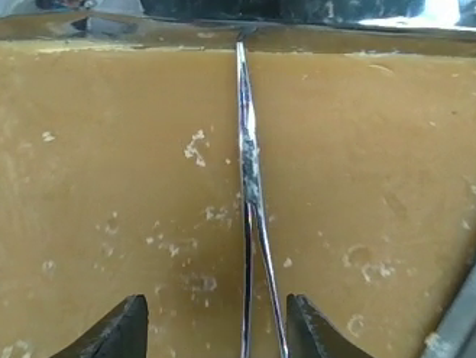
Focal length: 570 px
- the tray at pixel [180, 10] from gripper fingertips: 77 millimeters.
